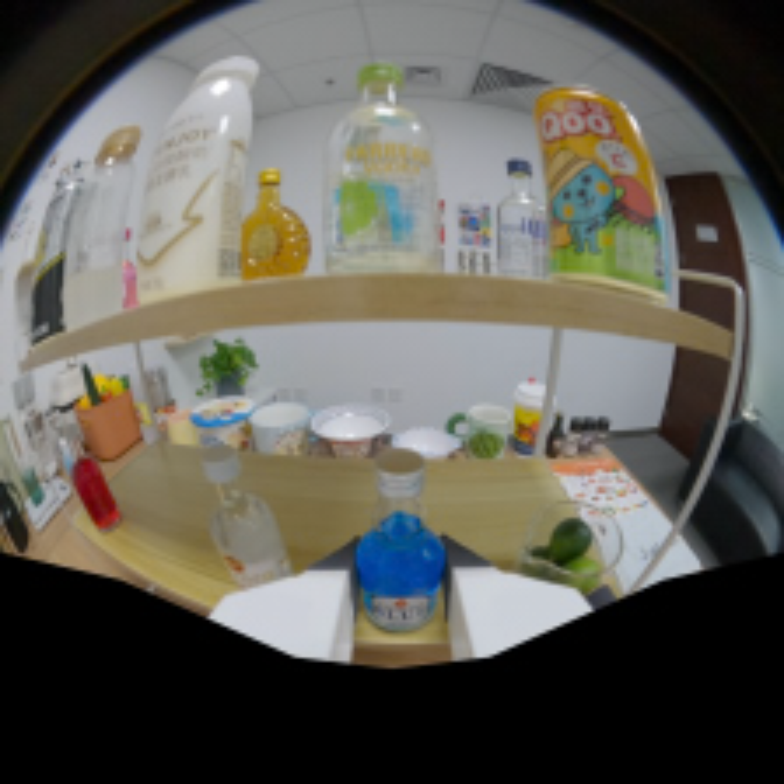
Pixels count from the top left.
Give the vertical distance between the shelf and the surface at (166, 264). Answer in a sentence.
Its height is 7.3 inches.
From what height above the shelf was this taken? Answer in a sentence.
The camera is at 6.6 inches.
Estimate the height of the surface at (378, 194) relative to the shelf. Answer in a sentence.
Its height is 7.7 inches.
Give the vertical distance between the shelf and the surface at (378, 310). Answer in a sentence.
Its height is 6.4 inches.
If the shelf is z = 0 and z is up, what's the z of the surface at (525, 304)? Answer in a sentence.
It's 6.5 inches up.
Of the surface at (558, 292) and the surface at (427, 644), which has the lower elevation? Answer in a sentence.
It's the surface at (427, 644).
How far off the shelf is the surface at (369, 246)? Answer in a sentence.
Its height is 7.0 inches.
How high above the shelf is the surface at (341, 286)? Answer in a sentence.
Its height is 6.6 inches.
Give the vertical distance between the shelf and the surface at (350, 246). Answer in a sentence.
It's 7.1 inches up.
